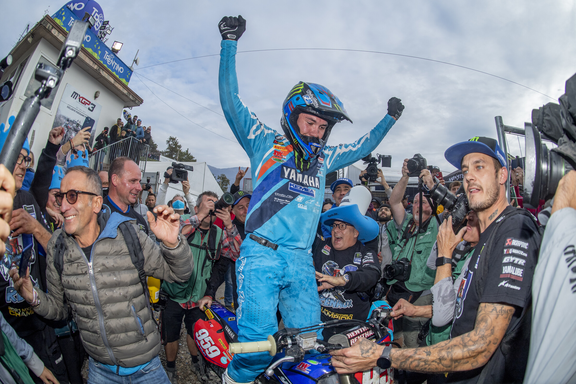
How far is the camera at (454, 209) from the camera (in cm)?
119.0
